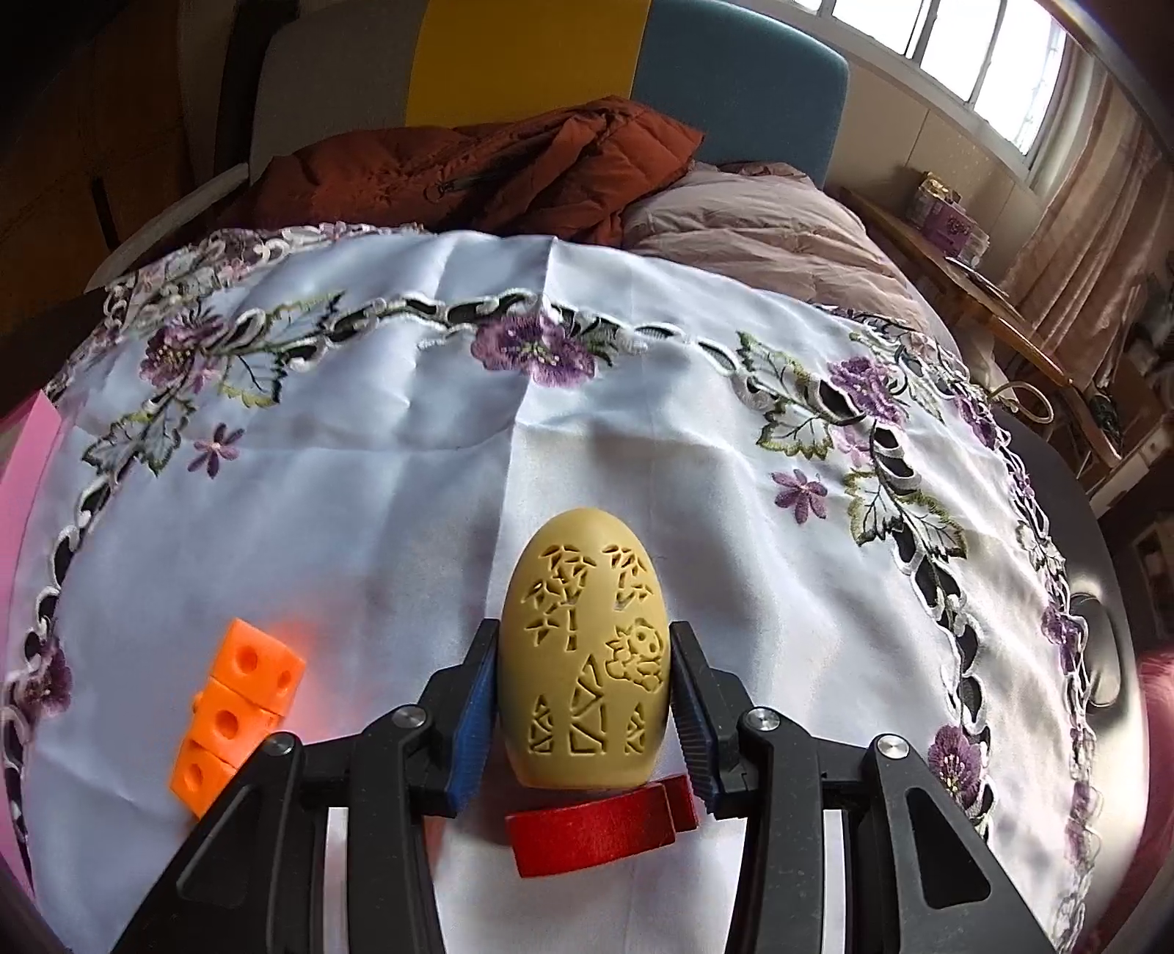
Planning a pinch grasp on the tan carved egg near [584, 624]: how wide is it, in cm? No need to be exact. 4 cm
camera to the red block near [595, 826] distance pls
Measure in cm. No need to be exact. 8 cm
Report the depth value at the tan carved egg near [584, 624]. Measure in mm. 98 mm
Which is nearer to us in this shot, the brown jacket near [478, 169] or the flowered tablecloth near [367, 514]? the flowered tablecloth
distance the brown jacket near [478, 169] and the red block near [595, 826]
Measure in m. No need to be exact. 0.58 m
